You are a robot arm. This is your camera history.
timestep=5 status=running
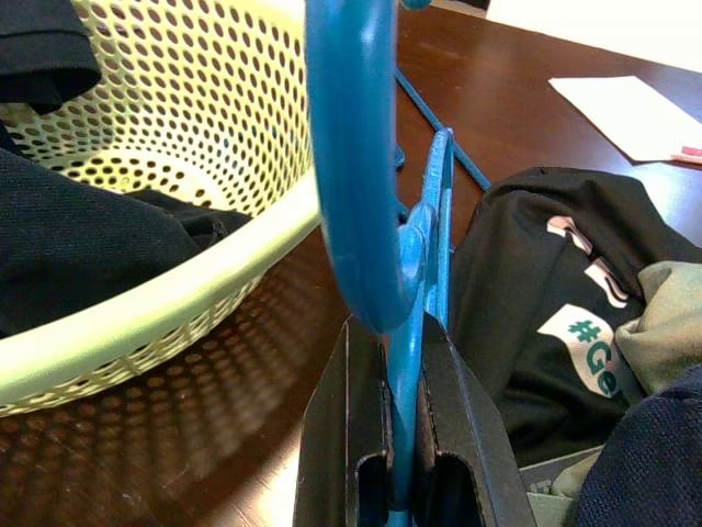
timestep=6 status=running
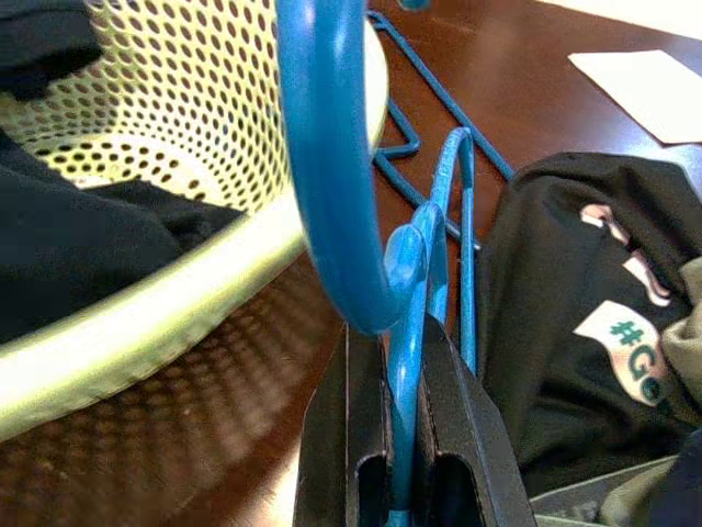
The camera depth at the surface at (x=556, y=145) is 30.8 cm.
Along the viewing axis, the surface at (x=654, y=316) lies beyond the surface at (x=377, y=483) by 12.9 cm.
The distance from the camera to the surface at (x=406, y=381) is 7.3 cm.
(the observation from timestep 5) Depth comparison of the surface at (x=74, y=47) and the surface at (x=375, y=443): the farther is the surface at (x=74, y=47).
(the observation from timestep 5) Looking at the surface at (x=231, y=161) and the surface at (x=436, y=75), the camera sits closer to the surface at (x=231, y=161).
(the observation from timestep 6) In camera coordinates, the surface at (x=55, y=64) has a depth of 25.4 cm.
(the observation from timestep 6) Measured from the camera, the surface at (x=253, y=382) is 18.8 cm away.
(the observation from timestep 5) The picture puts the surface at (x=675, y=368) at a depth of 17.5 cm.
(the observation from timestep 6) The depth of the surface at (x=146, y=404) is 17.7 cm.
